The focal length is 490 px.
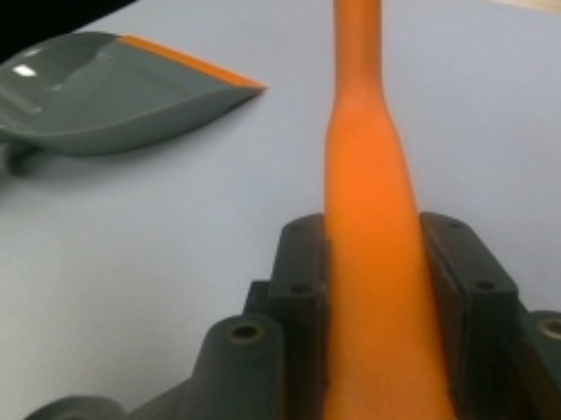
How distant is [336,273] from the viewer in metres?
0.091

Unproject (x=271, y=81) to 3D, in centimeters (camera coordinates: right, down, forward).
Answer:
(-0.5, -9.2, 35.5)

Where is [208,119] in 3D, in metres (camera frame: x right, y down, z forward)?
(-0.046, -0.059, 0.328)

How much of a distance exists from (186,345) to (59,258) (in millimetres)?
100

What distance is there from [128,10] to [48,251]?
0.320 m

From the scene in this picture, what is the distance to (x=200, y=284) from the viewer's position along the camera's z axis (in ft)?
0.767

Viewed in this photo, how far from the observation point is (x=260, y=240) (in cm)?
24.6

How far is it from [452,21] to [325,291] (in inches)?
13.76

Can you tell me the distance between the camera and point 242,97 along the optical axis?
0.335 metres

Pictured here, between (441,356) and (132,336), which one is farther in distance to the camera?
(132,336)

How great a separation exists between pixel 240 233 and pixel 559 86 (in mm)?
213

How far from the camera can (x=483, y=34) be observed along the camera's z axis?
1.128 ft

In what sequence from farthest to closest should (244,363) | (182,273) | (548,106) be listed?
(548,106), (182,273), (244,363)

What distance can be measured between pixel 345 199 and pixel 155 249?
0.177 m

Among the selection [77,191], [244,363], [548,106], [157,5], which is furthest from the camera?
[157,5]

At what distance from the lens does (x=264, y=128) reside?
0.314 m

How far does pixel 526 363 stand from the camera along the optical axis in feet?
0.205

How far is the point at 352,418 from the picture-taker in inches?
2.80

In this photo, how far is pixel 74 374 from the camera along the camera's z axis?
21.3 cm

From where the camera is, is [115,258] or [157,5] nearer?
[115,258]

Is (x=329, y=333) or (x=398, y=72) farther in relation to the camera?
(x=398, y=72)

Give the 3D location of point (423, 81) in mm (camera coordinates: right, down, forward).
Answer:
(95, -85, 317)
